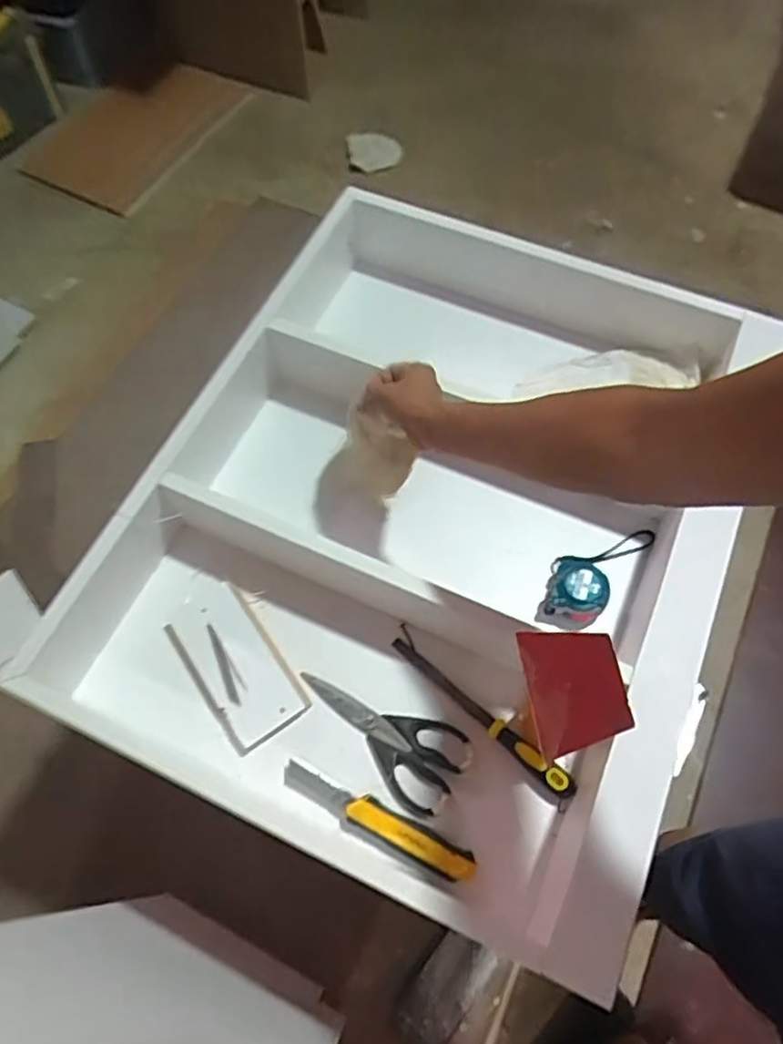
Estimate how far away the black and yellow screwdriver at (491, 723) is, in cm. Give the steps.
Opposite edges: (400, 636), (572, 797)
True span across the line of sight ~ 26.6 cm
Apparent span = sqrt((572 - 400)**2 + (797 - 636)**2) = 236 px
Focal length ~ 670 px
Distance from the camera = focal length * true span / apparent span = 670 * 26.6 / 236 = 75.5 cm
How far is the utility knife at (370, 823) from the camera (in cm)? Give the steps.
Opposite edges: (284, 767), (474, 875)
True span across the line of sight ~ 23.1 cm
Apparent span = sqrt((474 - 284)**2 + (875 - 767)**2) = 219 px
Distance from the camera = focal length * true span / apparent span = 670 * 23.1 / 219 = 70.7 cm
